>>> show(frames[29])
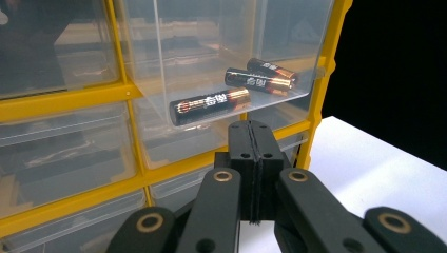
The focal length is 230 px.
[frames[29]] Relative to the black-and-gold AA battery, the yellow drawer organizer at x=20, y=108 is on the left in the image.
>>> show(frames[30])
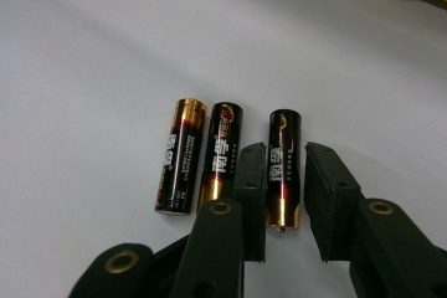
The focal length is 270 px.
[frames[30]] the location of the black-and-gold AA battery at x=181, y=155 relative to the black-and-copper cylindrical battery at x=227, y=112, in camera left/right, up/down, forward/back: 1.8 cm left, 1.8 cm down and 0.6 cm back
